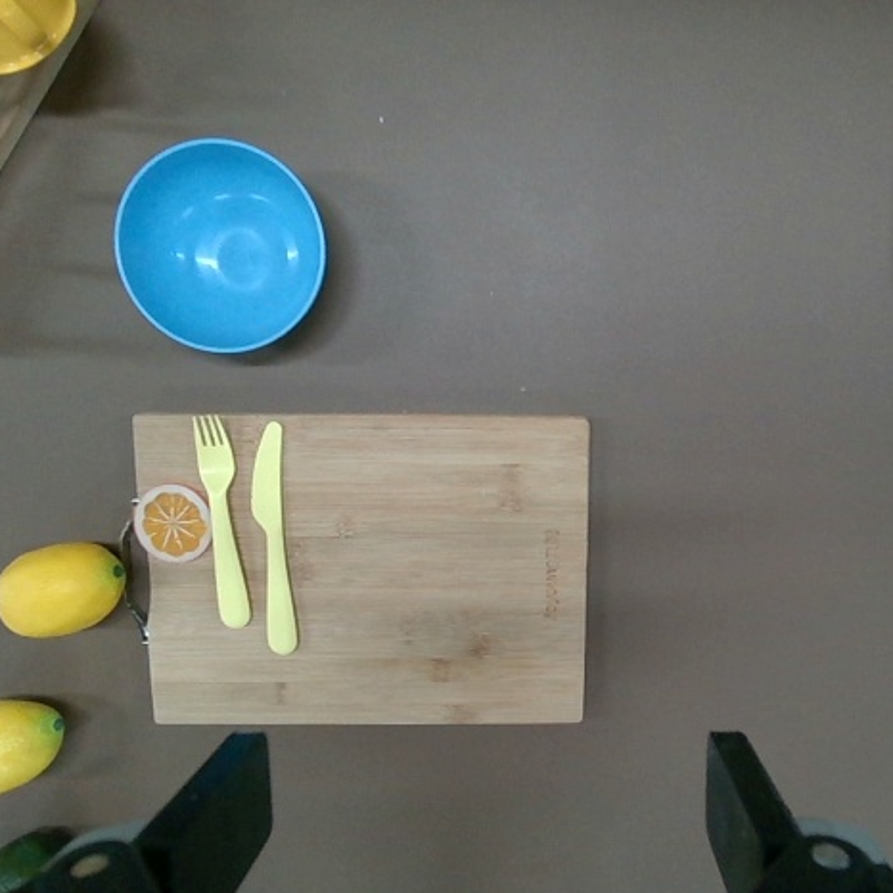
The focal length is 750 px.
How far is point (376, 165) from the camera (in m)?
0.527
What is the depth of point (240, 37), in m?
0.511
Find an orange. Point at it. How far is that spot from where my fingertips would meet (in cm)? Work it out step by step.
Where the fingertips would meet: at (490, 748), depth ≈ 16.4 cm
Orange: at (171, 512), depth ≈ 54.0 cm
Forward = object depth - fingertip depth = 54.0 - 16.4 = 37.6 cm
Right of the fingertips ≈ -25.7 cm
Down from the fingertips ≈ -3.0 cm
Distance = sqrt(forward^2 + right^2 + down^2) = sqrt(37.6^2 + (-25.7)^2 + (-3.0)^2) = 45.6 cm
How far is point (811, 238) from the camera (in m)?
0.546
